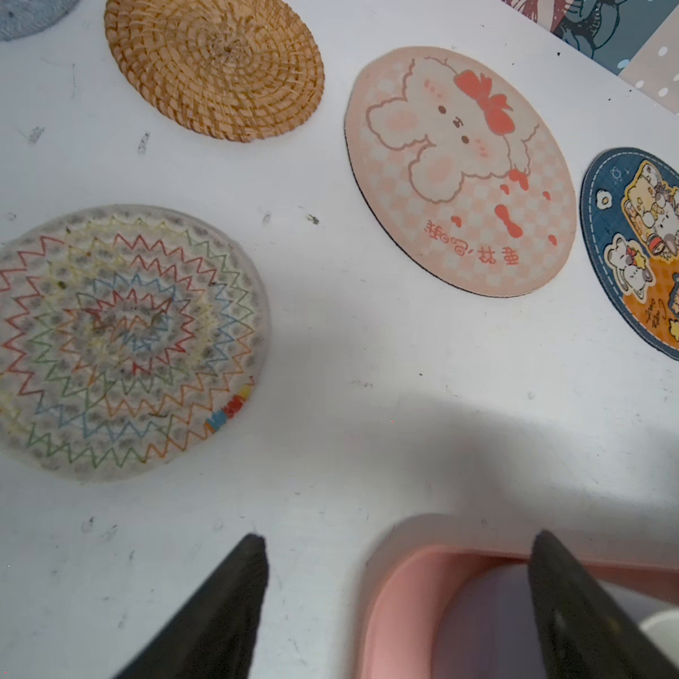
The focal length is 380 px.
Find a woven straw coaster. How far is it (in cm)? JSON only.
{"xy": [113, 319], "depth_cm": 15.3}
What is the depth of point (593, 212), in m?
0.294
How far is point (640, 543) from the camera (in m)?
0.231
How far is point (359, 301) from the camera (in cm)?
20.2
